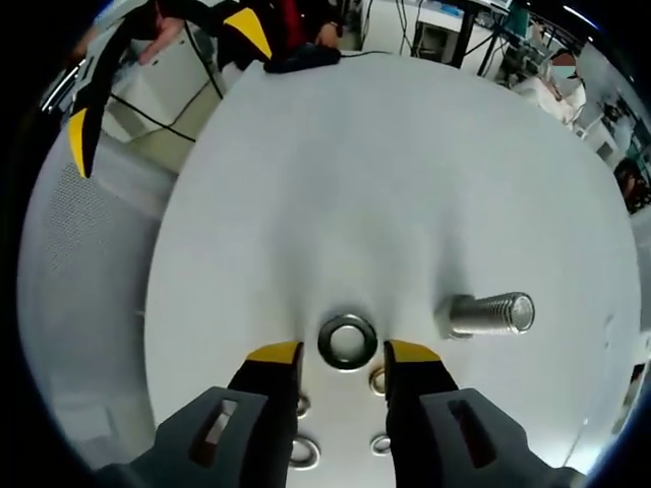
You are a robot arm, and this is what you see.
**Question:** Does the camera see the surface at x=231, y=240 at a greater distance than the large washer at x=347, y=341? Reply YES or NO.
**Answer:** YES

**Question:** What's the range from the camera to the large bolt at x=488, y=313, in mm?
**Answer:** 78 millimeters

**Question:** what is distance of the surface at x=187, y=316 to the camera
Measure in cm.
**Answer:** 13.0 centimeters

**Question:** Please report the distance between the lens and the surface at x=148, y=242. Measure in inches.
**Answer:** 6.2 inches

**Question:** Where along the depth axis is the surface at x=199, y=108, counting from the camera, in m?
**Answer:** 1.386 meters

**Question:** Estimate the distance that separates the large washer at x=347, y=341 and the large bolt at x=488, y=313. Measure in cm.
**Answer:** 8.2 centimeters

